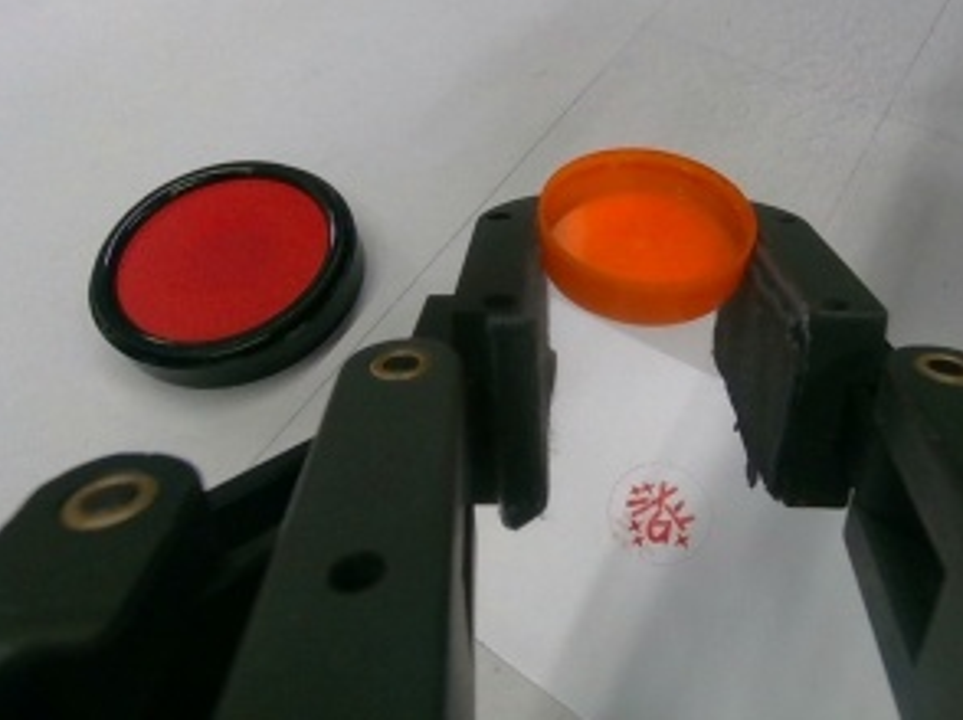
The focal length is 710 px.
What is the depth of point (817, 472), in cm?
8.9
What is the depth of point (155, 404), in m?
0.176
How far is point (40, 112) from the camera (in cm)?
23.5
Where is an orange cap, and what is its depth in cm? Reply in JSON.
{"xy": [630, 201], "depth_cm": 11.1}
